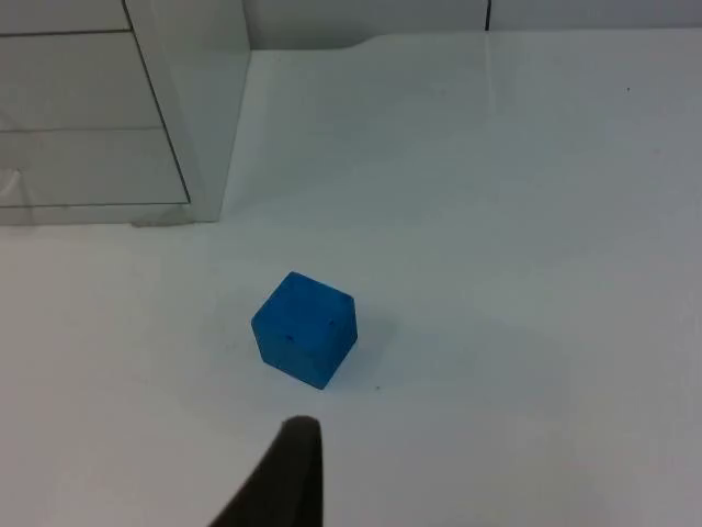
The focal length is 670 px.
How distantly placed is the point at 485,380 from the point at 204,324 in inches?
8.04

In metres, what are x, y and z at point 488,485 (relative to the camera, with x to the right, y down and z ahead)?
(0.082, 0.120, 0.397)

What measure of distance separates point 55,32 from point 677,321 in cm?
45.3

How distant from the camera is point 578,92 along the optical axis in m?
0.65

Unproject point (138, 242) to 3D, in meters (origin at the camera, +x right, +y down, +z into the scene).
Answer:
(-0.173, -0.033, 0.549)

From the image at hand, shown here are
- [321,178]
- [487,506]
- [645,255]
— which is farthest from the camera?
[321,178]

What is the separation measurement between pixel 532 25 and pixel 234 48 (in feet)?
1.06

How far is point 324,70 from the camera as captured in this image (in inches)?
27.49

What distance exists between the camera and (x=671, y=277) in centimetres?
49.1

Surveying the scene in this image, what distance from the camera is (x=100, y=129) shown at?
1.594ft

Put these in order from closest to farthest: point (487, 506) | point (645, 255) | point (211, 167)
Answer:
point (487, 506), point (645, 255), point (211, 167)

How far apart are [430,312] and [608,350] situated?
122mm

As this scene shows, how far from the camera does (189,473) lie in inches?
16.32

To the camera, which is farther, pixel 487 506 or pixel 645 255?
pixel 645 255

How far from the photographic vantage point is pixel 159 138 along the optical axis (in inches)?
19.37

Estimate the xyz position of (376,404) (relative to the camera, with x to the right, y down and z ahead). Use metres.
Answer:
(0.018, 0.080, 0.437)

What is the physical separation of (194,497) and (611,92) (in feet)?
1.70

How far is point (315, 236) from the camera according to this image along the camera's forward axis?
1.777 feet

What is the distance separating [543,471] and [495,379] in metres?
0.07

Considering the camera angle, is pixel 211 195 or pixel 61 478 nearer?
pixel 61 478

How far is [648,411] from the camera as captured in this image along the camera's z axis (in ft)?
1.38

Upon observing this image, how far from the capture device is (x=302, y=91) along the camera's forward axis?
677 millimetres
